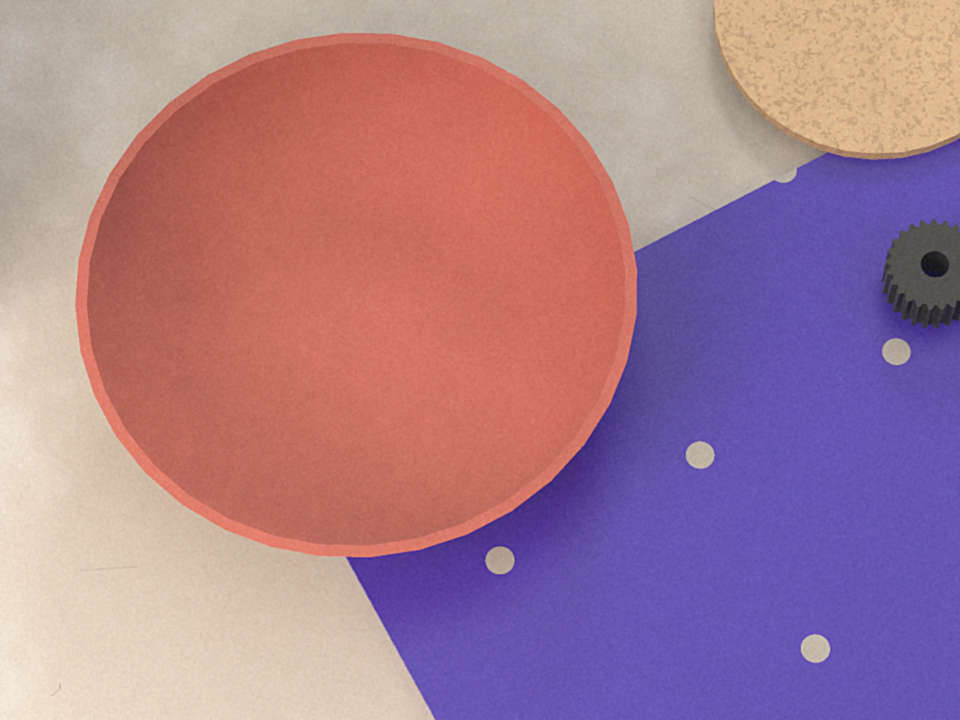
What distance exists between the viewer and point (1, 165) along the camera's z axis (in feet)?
3.030

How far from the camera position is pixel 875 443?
88.7 cm

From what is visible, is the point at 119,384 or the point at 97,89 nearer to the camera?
the point at 119,384

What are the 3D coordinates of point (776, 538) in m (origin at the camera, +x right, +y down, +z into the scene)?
(0.077, 0.046, 0.879)

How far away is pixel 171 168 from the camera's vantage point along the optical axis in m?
0.895

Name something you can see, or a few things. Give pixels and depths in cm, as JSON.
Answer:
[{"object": "bowl", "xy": [356, 294], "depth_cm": 90.1}]

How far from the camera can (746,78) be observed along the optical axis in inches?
36.20

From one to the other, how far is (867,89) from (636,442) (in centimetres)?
11.8

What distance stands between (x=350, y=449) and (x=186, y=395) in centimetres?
4.5

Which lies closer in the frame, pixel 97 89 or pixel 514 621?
pixel 514 621

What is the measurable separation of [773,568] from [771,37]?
0.150 meters

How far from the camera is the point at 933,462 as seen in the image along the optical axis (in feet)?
2.904

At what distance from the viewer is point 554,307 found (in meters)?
0.891

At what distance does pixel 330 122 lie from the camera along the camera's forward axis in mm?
907

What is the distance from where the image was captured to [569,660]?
2.851 ft

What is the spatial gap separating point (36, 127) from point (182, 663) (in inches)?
6.23

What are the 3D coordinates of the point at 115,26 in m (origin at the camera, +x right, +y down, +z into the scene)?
(-0.101, -0.092, 0.937)
